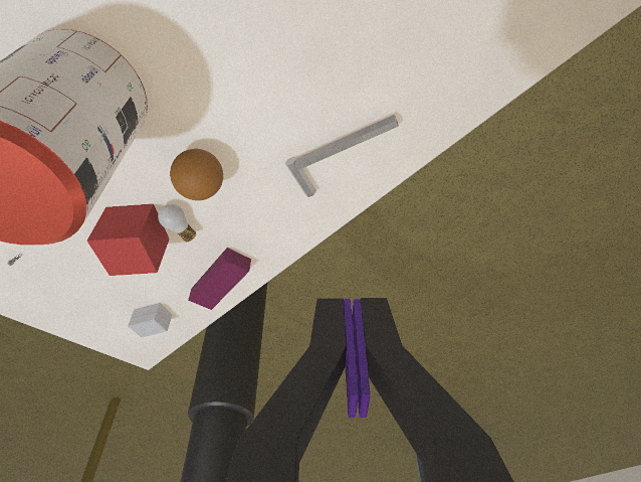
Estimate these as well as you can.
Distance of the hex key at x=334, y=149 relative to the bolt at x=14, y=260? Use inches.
12.0 inches.
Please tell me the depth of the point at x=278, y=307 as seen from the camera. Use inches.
73.3 inches.
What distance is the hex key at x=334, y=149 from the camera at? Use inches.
11.4 inches.
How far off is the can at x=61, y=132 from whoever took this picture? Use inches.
7.3 inches.
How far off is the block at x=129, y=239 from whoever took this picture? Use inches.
12.0 inches.
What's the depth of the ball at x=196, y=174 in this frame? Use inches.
10.8 inches.
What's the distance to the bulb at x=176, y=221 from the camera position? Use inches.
12.6 inches.
